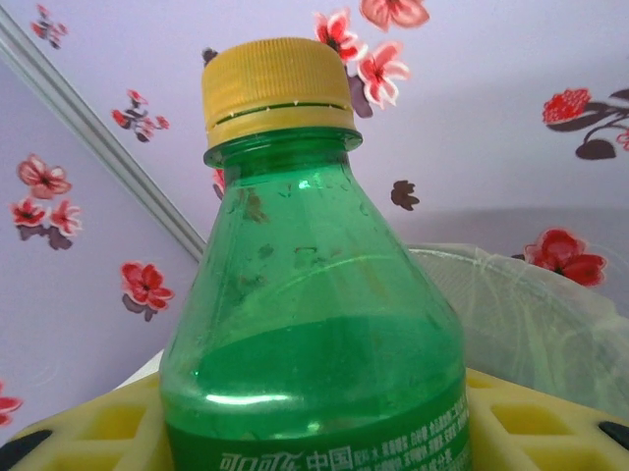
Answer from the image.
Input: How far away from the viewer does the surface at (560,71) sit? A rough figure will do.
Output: ~0.26 metres
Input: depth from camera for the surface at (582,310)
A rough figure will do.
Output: ~0.18 metres
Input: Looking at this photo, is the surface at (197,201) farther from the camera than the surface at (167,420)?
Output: yes
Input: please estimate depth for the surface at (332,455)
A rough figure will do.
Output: ~0.05 metres
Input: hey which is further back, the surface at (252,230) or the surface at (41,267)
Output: the surface at (41,267)
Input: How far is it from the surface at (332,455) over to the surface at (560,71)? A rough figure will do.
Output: ~0.31 metres
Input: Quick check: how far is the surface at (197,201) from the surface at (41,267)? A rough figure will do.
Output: ~0.25 metres
